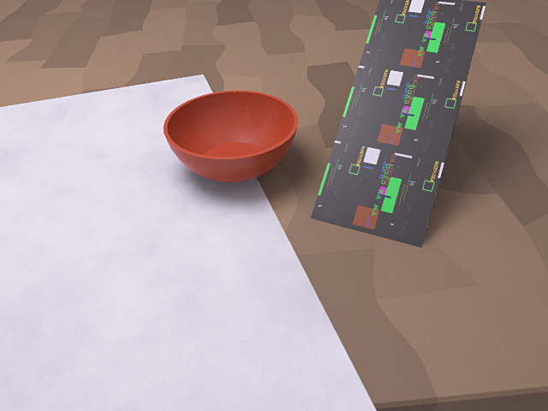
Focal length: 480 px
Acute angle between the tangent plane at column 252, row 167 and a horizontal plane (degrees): 70 deg
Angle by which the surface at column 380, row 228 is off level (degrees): 35 deg
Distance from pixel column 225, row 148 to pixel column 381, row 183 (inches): 5.7 in
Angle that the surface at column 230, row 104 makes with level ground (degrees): 71 deg
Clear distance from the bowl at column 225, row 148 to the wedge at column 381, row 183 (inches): 1.2 in
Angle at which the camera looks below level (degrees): 40 deg
